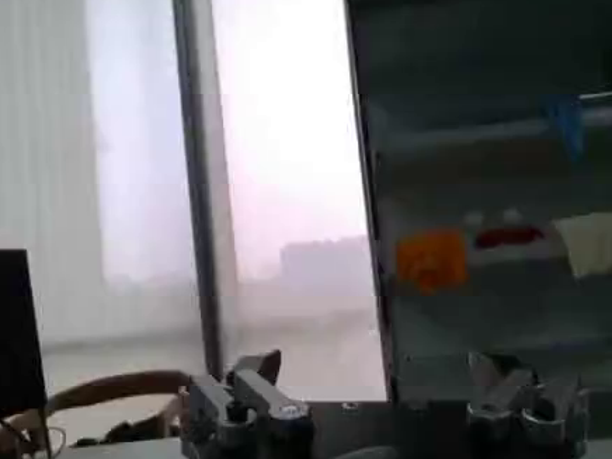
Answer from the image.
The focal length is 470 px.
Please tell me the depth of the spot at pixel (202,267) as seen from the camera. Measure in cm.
190.1 cm.

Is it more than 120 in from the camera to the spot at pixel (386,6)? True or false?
False.

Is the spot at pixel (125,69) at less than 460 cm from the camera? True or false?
True.

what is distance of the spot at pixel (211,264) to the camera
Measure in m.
1.908 m.

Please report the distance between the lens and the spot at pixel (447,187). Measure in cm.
159.2 cm.

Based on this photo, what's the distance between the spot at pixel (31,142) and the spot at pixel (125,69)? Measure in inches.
20.0 in.

